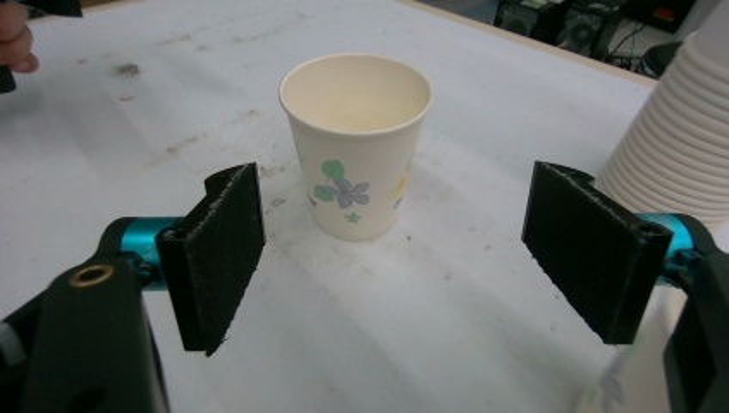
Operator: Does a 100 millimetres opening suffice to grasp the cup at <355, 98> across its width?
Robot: Yes.
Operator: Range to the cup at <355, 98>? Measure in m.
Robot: It's about 0.202 metres away.
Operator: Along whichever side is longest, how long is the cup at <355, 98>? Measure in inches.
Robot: I make the cup at <355, 98> about 3.8 inches.
